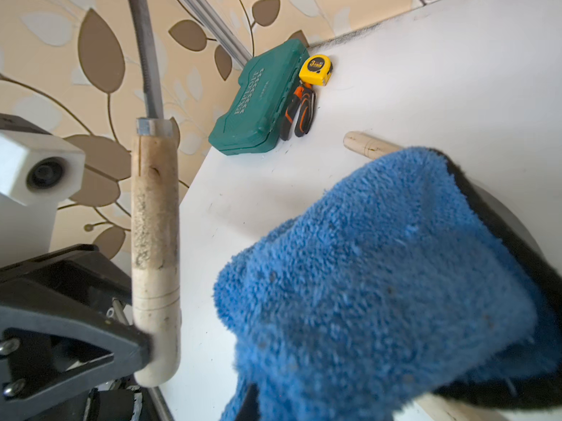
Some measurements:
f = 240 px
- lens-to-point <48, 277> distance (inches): 6.5
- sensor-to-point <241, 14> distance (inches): 24.2
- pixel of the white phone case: no white phone case visible
